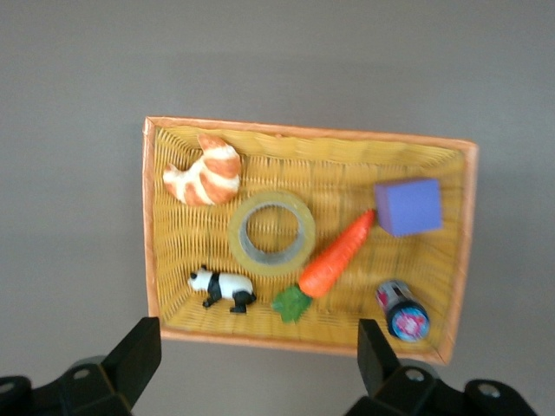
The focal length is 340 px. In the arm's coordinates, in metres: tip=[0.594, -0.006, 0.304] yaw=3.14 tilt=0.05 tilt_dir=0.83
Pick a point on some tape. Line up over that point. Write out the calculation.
Tape: at (272, 233)
Going straight down, the gripper lands at: (280, 227)
Gap right in the image: about -0.012 m
Gap up in the image: about -0.008 m
Image right, in the arm's axes = (cos(yaw), sin(yaw)) = (cos(3.14), sin(3.14)) = (-1.000, 0.002)
Image up, in the arm's axes = (-sin(yaw), cos(yaw)) = (-0.002, -1.000)
Move = gap right * image right + gap up * image up = -0.012 * (-1.000, 0.002) + (-0.008) * (-0.002, -1.000) = (0.012, 0.008) m
Goal = tip + move = (0.594, -0.006) + (0.012, 0.008) = (0.606, 0.002) m
Length of the move = sqrt(0.012^2 + 0.008^2) = 0.014 m
Lined up already (within 0.02 m)? 0.014 < 0.02, so yes
